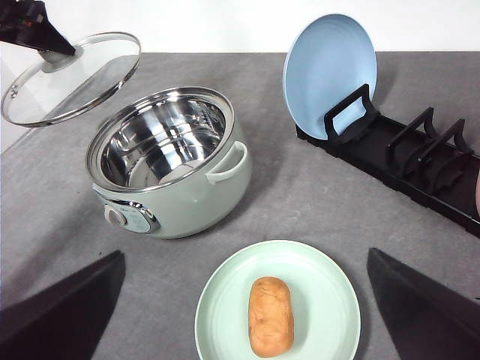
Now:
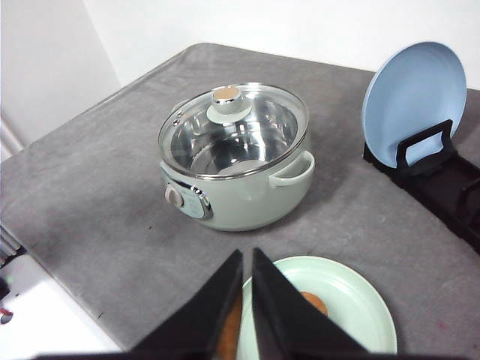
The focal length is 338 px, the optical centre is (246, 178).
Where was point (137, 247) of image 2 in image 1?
hidden
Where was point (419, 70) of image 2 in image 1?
[328, 43]
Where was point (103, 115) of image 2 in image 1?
[27, 148]
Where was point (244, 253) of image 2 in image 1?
[201, 255]
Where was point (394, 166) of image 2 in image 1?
[326, 137]
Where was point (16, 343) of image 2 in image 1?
out of view
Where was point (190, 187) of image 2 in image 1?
[128, 203]
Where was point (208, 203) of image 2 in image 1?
[152, 215]
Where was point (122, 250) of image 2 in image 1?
hidden
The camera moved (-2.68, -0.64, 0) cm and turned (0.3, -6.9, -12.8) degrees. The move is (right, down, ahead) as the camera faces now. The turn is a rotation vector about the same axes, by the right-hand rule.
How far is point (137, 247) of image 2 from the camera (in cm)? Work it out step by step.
Match in image 1: hidden, so can't triangulate
Depth ≈ 56.7 cm
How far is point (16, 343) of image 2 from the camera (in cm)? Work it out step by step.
Match in image 1: out of view, so can't triangulate
Depth ≈ 48.0 cm
